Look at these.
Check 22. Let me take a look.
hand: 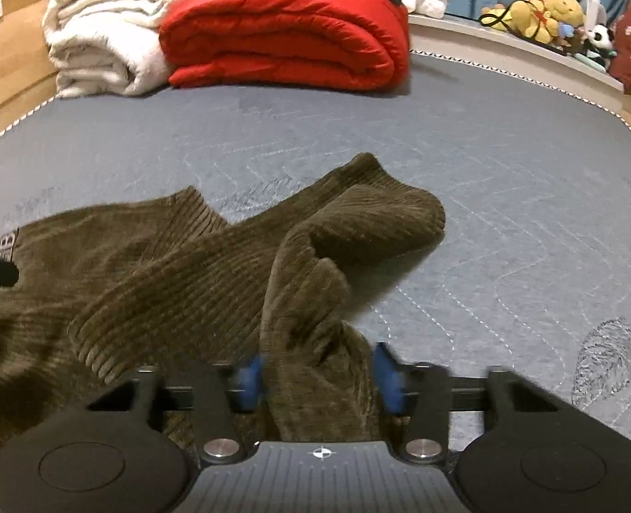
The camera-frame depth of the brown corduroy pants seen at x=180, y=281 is 233 mm.
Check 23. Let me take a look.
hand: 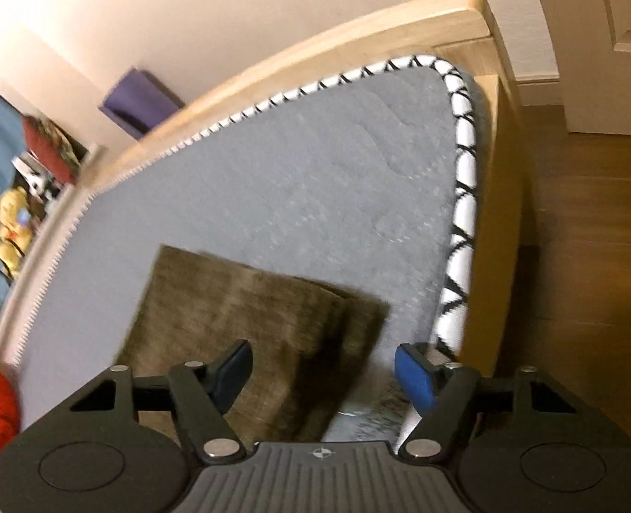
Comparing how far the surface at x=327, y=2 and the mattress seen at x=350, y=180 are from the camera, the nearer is the mattress seen at x=350, y=180.
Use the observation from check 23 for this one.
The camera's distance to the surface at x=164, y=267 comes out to 290 mm.
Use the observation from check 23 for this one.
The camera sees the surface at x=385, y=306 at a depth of 177 mm.
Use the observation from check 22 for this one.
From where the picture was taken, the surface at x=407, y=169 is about 441 mm away.
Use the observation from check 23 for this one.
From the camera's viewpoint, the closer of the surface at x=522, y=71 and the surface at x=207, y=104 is the surface at x=207, y=104.
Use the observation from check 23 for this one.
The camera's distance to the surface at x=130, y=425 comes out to 57 mm.
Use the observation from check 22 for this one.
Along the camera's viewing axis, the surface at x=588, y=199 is 410 mm out.
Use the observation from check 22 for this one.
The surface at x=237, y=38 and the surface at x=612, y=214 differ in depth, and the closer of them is the surface at x=612, y=214.
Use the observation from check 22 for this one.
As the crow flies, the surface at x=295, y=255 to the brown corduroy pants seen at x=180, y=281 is 90 mm.
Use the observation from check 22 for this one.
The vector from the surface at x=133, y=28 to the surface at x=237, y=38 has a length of 338 mm.
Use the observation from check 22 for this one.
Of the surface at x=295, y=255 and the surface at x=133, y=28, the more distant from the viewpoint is the surface at x=133, y=28.
